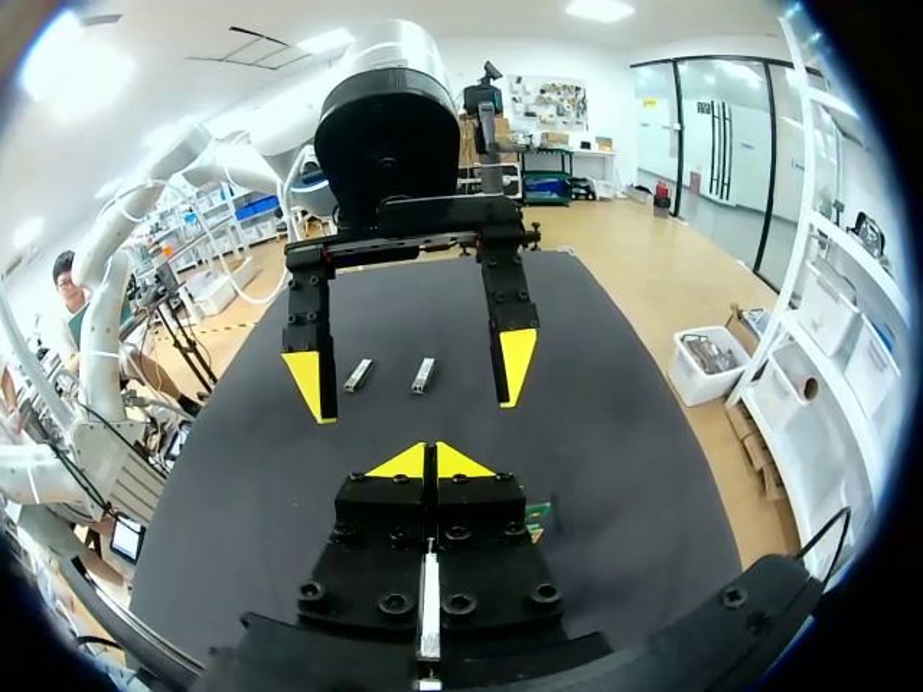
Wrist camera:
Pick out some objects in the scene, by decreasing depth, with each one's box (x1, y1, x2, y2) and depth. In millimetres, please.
1. blue plastic crate: [235, 196, 280, 221], 3250 mm
2. white plastic bin: [591, 179, 616, 199], 3092 mm
3. brown cardboard box: [541, 131, 570, 148], 2809 mm
4. white plastic bin: [196, 275, 235, 316], 2298 mm

